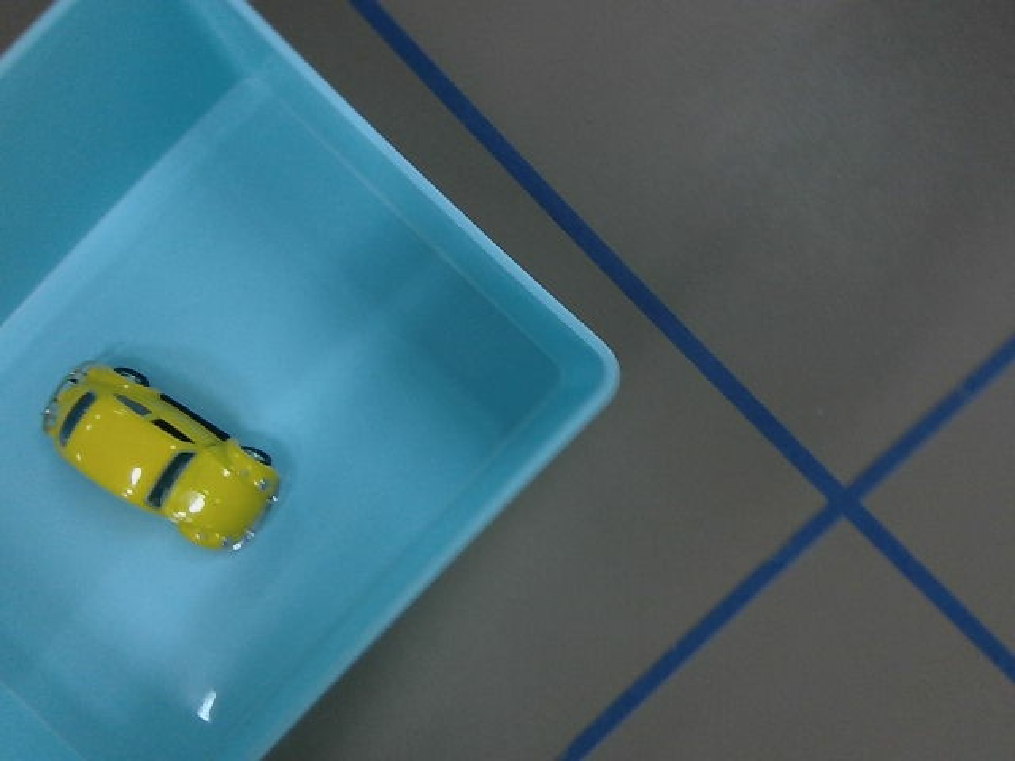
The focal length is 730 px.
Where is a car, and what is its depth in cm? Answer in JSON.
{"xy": [146, 447], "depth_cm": 33.8}
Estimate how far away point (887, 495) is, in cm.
36.3
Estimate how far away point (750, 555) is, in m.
0.36
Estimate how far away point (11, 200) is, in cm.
33.4
